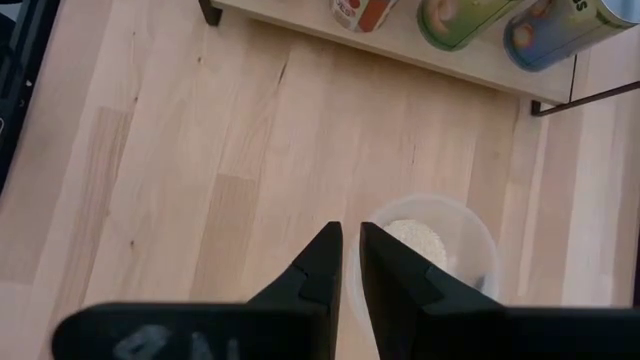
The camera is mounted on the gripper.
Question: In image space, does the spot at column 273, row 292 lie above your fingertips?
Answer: nope

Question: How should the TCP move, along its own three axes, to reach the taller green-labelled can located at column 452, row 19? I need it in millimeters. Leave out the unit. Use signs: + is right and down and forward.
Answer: 109, -90, 229

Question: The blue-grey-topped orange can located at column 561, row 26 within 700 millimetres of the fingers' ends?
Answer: yep

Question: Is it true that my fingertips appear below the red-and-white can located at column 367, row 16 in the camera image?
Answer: yep

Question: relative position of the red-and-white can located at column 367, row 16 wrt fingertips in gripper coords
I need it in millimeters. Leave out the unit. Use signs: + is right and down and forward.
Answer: 31, -93, 232

